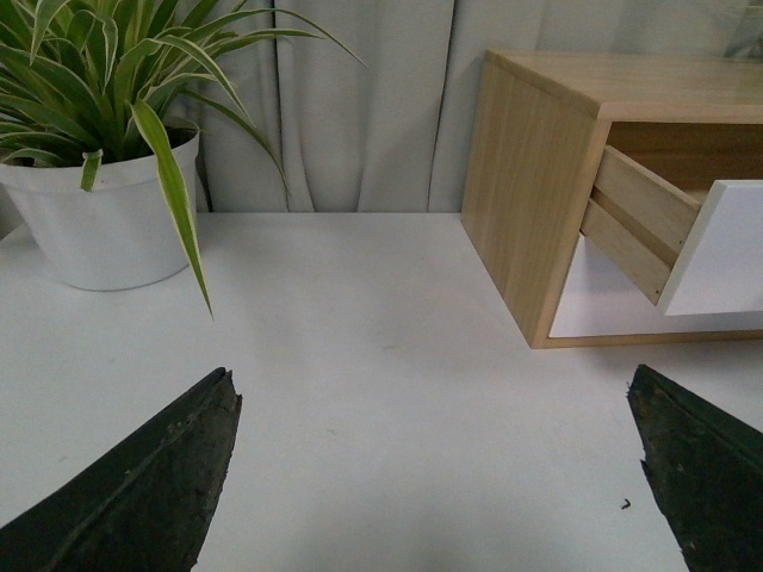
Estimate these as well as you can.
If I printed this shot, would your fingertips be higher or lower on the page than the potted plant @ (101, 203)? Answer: lower
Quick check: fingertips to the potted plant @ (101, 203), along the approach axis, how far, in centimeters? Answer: 30.8
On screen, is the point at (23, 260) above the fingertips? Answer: yes
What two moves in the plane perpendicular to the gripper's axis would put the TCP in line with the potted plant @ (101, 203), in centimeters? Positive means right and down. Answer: (-24.7, 6.8)
